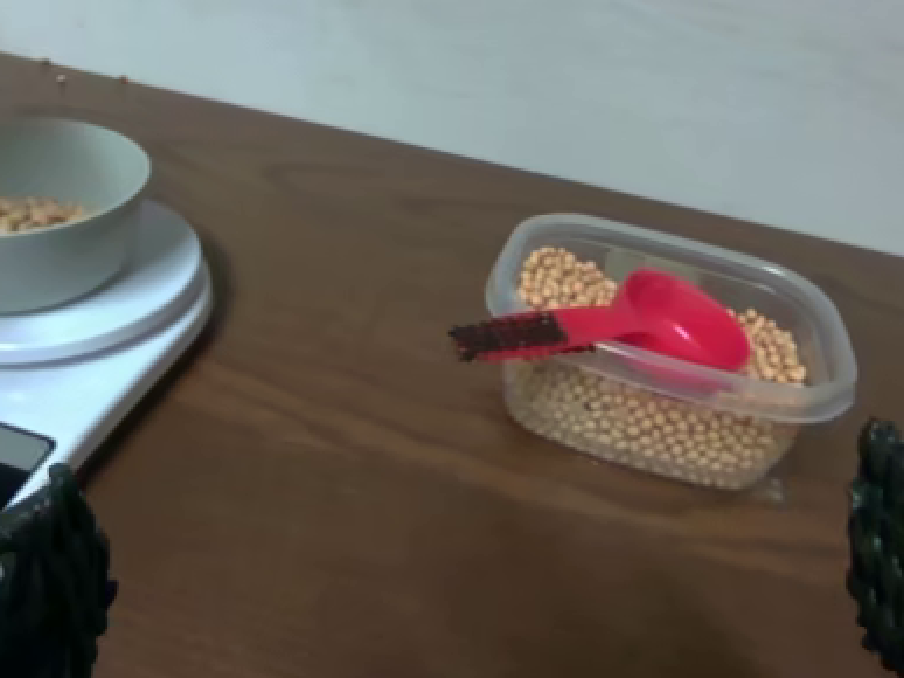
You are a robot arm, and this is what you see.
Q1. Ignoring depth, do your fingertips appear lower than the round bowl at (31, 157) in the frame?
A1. yes

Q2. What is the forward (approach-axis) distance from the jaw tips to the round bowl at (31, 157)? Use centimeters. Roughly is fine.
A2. about 29 centimeters

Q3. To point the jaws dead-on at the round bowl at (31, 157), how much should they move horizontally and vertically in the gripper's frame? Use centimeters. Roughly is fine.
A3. left by 21 centimeters; down by 4 centimeters

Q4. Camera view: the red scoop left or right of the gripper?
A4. right

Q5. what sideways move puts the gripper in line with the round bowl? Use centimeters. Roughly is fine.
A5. left by 21 centimeters

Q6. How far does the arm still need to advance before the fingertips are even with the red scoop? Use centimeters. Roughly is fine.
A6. about 21 centimeters

